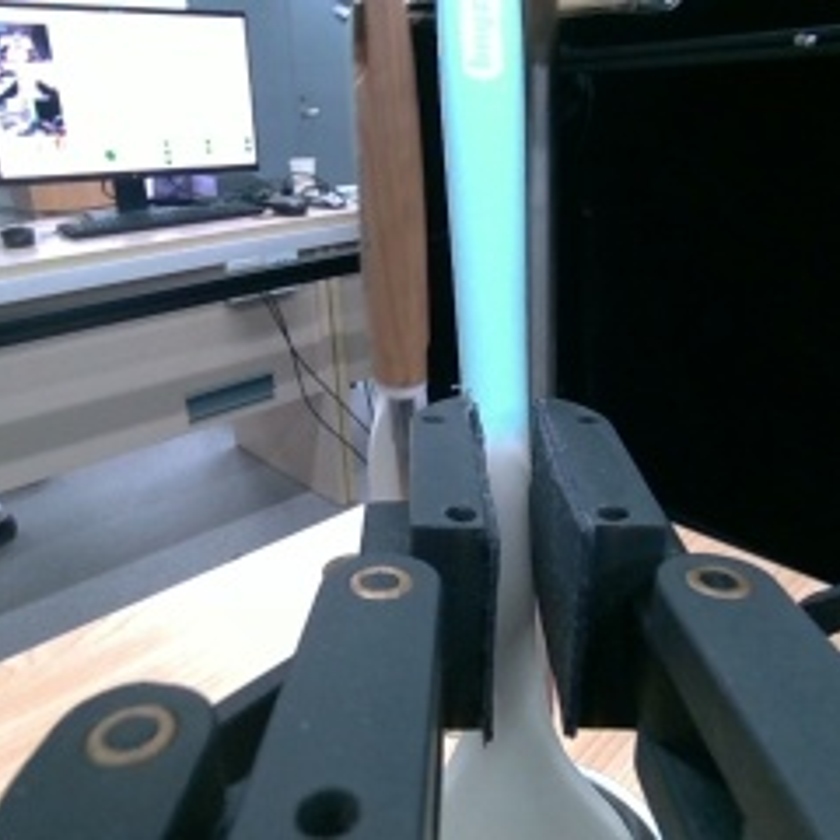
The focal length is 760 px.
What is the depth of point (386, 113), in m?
0.202
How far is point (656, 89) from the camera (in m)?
1.301
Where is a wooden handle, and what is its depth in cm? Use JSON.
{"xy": [393, 225], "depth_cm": 21.1}
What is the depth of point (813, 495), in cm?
129.1
